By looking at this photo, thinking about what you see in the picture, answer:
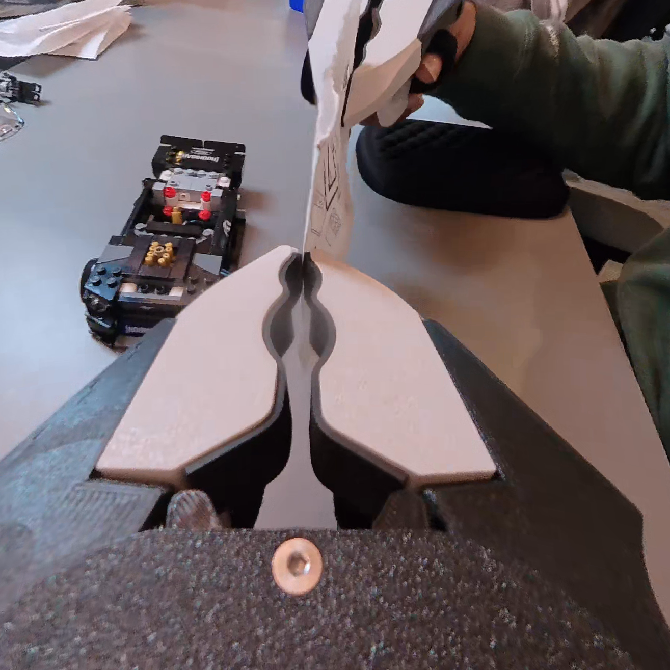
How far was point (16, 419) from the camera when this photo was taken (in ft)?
0.596

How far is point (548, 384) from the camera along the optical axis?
0.819 ft

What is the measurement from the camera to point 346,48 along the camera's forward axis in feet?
0.487

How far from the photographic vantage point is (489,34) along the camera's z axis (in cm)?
28.9

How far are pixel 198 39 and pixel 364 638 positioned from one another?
2.093 feet

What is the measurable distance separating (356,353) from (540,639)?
5.0 cm

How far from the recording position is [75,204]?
0.880 feet

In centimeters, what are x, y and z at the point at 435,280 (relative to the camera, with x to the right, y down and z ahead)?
(6.8, -4.0, 28.5)

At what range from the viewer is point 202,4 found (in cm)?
60.0

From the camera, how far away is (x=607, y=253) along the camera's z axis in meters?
0.432

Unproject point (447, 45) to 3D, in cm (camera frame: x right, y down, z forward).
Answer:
(7.0, -18.3, 24.1)

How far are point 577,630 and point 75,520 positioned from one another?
0.063 m

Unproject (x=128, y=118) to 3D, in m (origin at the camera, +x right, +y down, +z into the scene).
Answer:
(-0.192, -0.203, 0.345)

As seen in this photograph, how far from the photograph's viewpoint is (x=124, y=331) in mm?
212

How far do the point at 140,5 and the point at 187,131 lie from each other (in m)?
0.384

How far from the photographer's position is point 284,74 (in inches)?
18.05

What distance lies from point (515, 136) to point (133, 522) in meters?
0.454
